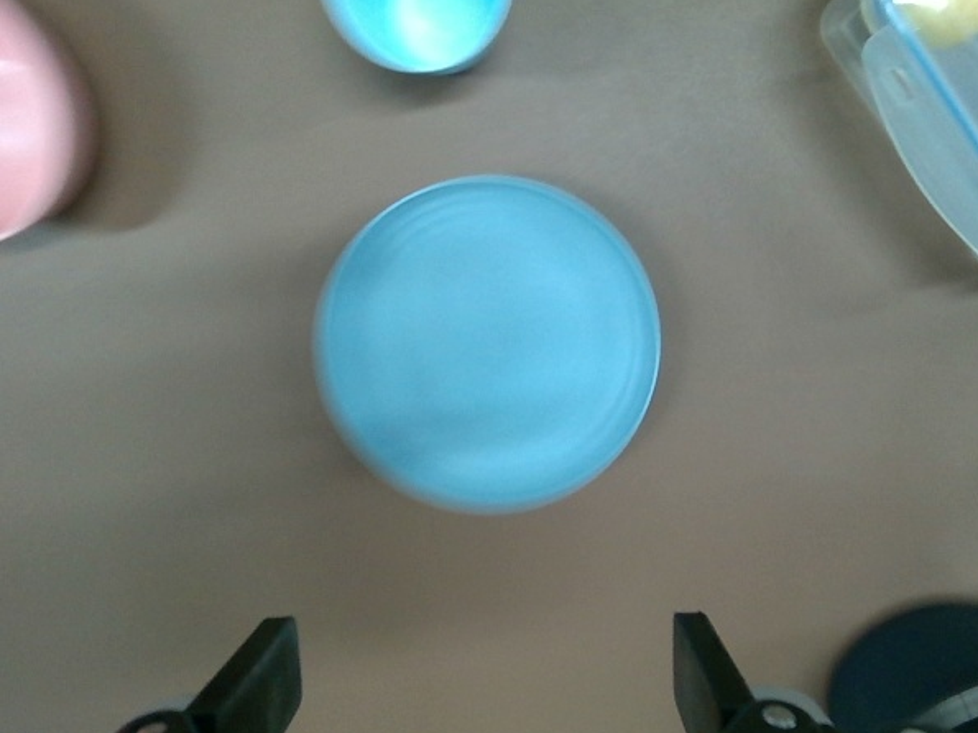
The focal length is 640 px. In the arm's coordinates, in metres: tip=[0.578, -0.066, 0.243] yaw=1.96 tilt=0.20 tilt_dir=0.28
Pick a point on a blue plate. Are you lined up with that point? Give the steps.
Blue plate: at (487, 334)
Where the gripper would land: (516, 368)
Offset right in the image ≈ -0.017 m
Offset up in the image ≈ 0.021 m
Image right, in the arm's axes = (cos(yaw), sin(yaw)) = (cos(1.96), sin(1.96)) = (-0.379, 0.925)
Image up, in the arm's axes = (-sin(yaw), cos(yaw)) = (-0.925, -0.379)
Move = offset right · image right + offset up · image up = -0.017 · (-0.379, 0.925) + 0.021 · (-0.925, -0.379) = (-0.013, -0.024) m
Goal = tip + move = (0.578, -0.066) + (-0.013, -0.024) = (0.565, -0.090) m
Distance to move = √((-0.013)² + (-0.024)²) = 0.027 m
Lined up (within 0.02 m)? 0.027 ≥ 0.02, so no
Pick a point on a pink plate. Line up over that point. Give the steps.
Pink plate: at (45, 104)
Where the gripper would land: (516, 368)
Offset right in the image ≈ -0.250 m
Offset up in the image ≈ 0.152 m
Image right, in the arm's axes = (cos(yaw), sin(yaw)) = (cos(1.96), sin(1.96)) = (-0.379, 0.925)
Image up, in the arm's axes = (-sin(yaw), cos(yaw)) = (-0.925, -0.379)
Move = offset right · image right + offset up · image up = -0.250 · (-0.379, 0.925) + 0.152 · (-0.925, -0.379) = (-0.046, -0.289) m
Goal = tip + move = (0.578, -0.066) + (-0.046, -0.289) = (0.532, -0.355) m
Distance to move = √((-0.046)² + (-0.289)²) = 0.293 m
Lined up to begin with (within 0.02 m)? 0.293 ≥ 0.02, so no
